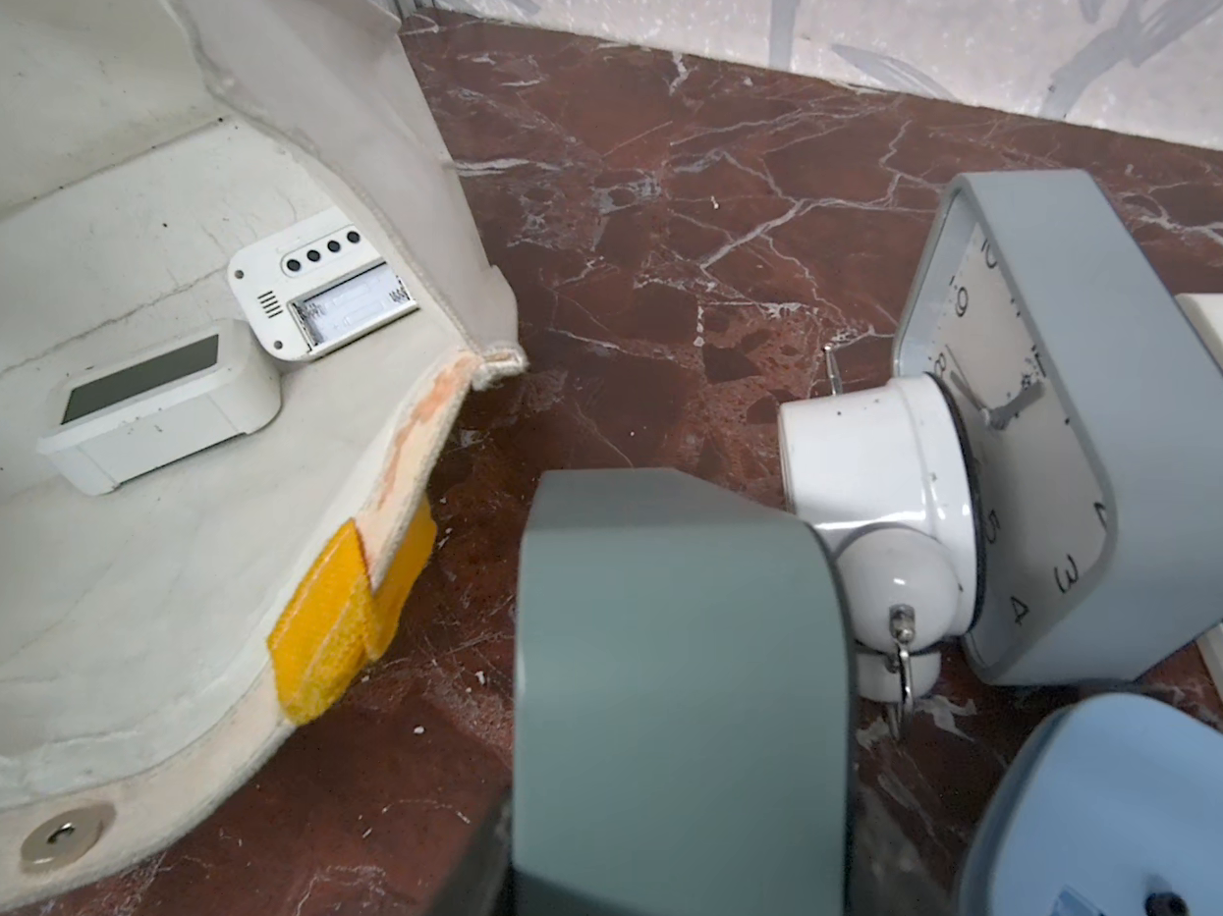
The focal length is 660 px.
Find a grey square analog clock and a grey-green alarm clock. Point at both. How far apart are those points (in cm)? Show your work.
Grey square analog clock: at (1082, 415), depth: about 16.2 cm
Grey-green alarm clock: at (677, 662), depth: about 7.4 cm
Difference across the image: about 10.3 cm
Depth difference = 16.2 - 7.4 = 8.8 cm
Straight-line distance = sqrt(difference across the image^2 + depth difference^2) = sqrt(10.3^2 + 8.8^2) = 13.5 cm
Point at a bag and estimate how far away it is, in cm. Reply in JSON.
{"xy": [11, 641], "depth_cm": 24.2}
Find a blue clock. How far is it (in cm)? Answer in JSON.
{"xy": [1185, 866], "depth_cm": 16.0}
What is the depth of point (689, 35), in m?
0.552
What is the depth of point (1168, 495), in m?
0.149
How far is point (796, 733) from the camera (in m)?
0.075
